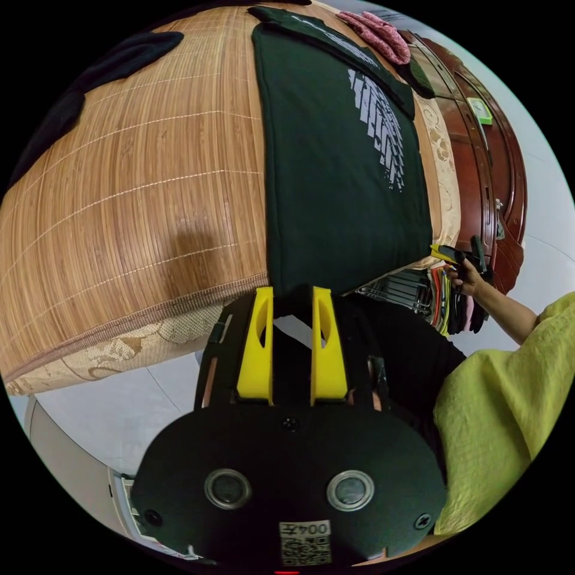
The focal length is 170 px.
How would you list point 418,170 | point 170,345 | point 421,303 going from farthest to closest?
point 421,303
point 418,170
point 170,345

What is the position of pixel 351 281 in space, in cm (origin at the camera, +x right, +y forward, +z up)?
(9.1, 24.0, 1.9)

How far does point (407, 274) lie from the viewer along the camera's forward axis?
33.09 inches

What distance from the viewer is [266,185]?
0.15 meters

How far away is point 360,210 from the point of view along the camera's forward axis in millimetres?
225

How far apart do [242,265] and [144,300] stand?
0.10m

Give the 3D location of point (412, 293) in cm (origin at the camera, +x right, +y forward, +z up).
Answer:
(71.5, 83.4, 0.7)

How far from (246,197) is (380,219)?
23.8 centimetres

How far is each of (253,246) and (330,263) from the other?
10.1cm

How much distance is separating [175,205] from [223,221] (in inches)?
1.75

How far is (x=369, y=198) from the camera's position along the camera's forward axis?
23.2 cm

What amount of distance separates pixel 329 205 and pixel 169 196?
173mm

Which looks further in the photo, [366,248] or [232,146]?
[366,248]

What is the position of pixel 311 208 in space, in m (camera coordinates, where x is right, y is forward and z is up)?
(0.024, 0.177, 0.097)

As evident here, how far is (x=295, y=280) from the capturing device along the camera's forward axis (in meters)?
0.19

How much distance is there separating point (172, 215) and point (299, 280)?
14.1 cm

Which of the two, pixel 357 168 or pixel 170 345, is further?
pixel 357 168

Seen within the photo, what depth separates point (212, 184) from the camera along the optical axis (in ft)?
0.40

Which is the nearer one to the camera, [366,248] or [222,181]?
[222,181]

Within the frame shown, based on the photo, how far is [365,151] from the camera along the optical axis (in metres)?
0.21

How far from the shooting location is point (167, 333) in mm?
134

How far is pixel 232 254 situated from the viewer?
148mm

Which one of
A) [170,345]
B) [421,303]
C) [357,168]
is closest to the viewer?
[170,345]
